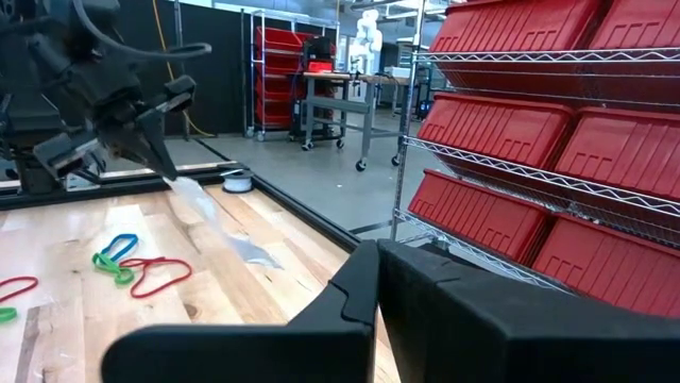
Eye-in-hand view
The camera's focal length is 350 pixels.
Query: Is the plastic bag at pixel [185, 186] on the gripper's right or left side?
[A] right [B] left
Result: B
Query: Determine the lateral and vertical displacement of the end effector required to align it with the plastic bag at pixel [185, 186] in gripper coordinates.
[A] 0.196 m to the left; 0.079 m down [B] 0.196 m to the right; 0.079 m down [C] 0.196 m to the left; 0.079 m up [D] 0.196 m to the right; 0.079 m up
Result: A
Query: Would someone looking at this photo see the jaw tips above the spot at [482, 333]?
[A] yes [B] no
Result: A
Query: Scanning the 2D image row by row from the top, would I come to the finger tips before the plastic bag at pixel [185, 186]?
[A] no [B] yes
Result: A
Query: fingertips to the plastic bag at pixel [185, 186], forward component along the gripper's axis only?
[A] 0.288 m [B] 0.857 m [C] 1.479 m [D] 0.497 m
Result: A
